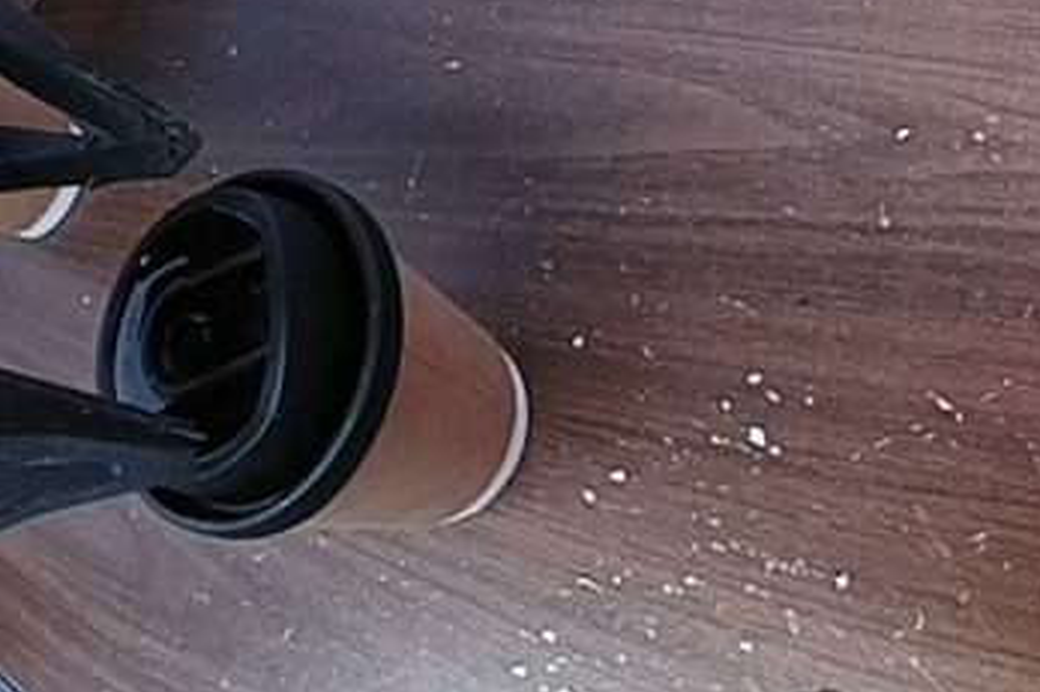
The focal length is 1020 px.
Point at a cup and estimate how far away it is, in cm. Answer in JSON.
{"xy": [352, 402], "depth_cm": 21.4}
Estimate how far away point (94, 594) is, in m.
0.360
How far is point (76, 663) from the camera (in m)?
0.352
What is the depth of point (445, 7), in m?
0.371
